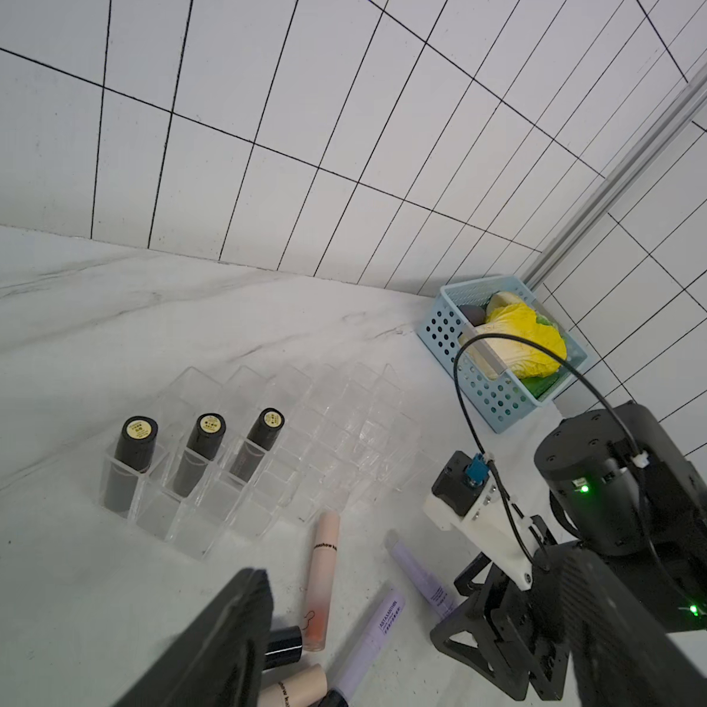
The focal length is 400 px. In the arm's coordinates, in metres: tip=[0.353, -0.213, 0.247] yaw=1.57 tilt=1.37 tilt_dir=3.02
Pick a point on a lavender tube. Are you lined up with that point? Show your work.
Lavender tube: at (439, 597)
Going straight down, the gripper lands: below the image
Gap right in the image ≈ 0.184 m
Gap up in the image ≈ 0.100 m
Image right, in the arm's axes = (cos(yaw), sin(yaw)) = (cos(1.57), sin(1.57)) = (0.001, 1.000)
Image up, in the arm's axes = (-sin(yaw), cos(yaw)) = (-1.000, 0.001)
Move = gap right × image right + gap up × image up = 0.184 × (0.001, 1.000) + 0.100 × (-1.000, 0.001) = (-0.100, 0.184) m
Target = tip + move = (0.353, -0.213) + (-0.100, 0.184) = (0.253, -0.029) m
Length of the move = √((-0.100)² + 0.184²) = 0.209 m
Lined up (within 0.02 m)? 0.209 ≥ 0.02, so no
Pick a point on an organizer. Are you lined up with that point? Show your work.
Organizer: at (344, 455)
Going straight down, the gripper lands: below the image
Gap right in the image ≈ 0.079 m
Gap up in the image ≈ 0.203 m
Image right, in the arm's axes = (cos(yaw), sin(yaw)) = (cos(1.57), sin(1.57)) = (0.001, 1.000)
Image up, in the arm's axes = (-sin(yaw), cos(yaw)) = (-1.000, 0.001)
Move = gap right × image right + gap up × image up = 0.079 × (0.001, 1.000) + 0.203 × (-1.000, 0.001) = (-0.203, 0.079) m
Target = tip + move = (0.353, -0.213) + (-0.203, 0.079) = (0.150, -0.134) m
Length of the move = √((-0.203)² + 0.079²) = 0.218 m
Lined up (within 0.02 m)? 0.218 ≥ 0.02, so no
